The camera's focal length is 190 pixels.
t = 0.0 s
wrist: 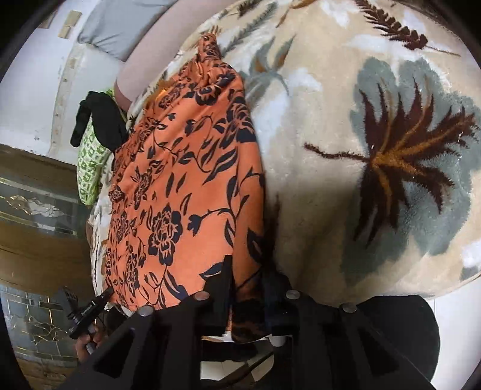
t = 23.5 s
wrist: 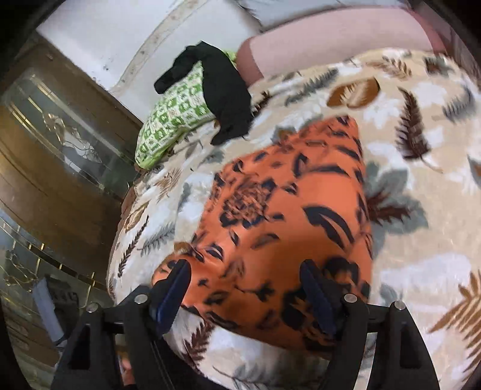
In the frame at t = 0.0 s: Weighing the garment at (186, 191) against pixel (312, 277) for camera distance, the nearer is pixel (312, 277).
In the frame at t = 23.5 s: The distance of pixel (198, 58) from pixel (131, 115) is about 80.5 cm.
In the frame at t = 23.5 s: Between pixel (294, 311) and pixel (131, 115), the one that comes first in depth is pixel (294, 311).
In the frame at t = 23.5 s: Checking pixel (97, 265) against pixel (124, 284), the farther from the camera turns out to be pixel (97, 265).
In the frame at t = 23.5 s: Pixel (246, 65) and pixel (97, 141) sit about 97.2 cm from each other.
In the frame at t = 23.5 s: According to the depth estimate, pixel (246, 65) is 48.7 cm from the camera.
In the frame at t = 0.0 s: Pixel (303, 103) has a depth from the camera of 10.7 cm.
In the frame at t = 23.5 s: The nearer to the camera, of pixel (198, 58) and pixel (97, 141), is pixel (198, 58).
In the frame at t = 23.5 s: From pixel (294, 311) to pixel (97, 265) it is 111.7 cm.
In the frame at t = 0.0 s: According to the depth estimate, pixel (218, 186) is 14.7 cm from the camera.
